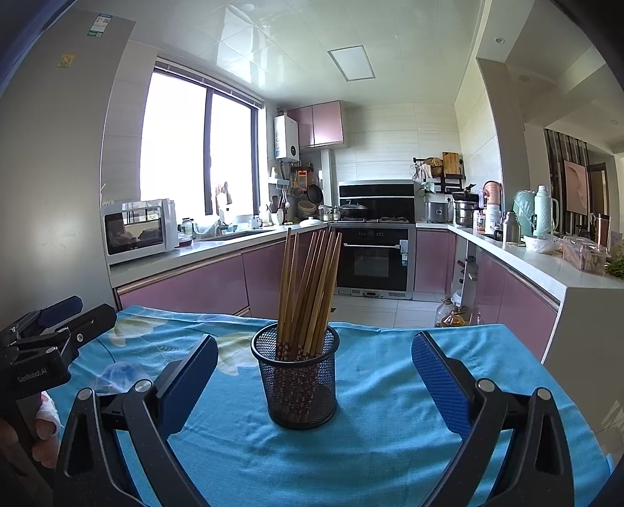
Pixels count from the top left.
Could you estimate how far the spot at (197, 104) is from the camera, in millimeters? Roughly 1505 millimeters.
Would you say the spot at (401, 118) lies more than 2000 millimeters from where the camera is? Yep
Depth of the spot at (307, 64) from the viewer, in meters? 1.564 meters or so.
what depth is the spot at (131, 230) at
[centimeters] About 79.8 centimeters from the camera.
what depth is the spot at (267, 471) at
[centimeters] Roughly 16.3 centimeters from the viewpoint.
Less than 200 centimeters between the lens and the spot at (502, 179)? Yep
